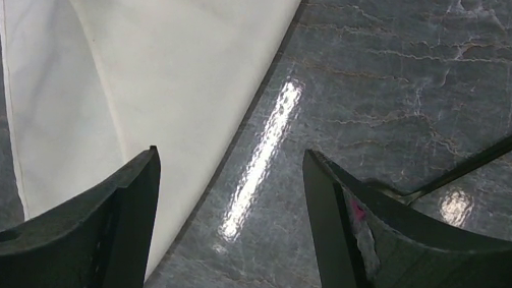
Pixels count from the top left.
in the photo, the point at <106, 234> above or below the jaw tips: below
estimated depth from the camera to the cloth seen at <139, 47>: 36.8 centimetres
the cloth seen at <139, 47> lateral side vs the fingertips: left
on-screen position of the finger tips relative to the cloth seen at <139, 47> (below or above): below
